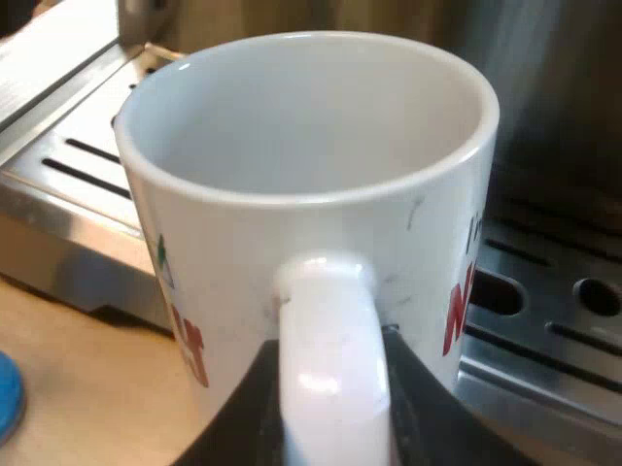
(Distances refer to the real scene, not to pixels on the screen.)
Query: Please determine how far apart pixel 71,288 and pixel 202,195 are.
Result: Around 0.170 m.
Query: Please determine how far apart pixel 110,446 and pixel 513,292 are.
Result: Around 0.170 m.
Query: Please determine how far apart pixel 175,351 and pixel 26,442 are.
Result: Around 0.066 m.
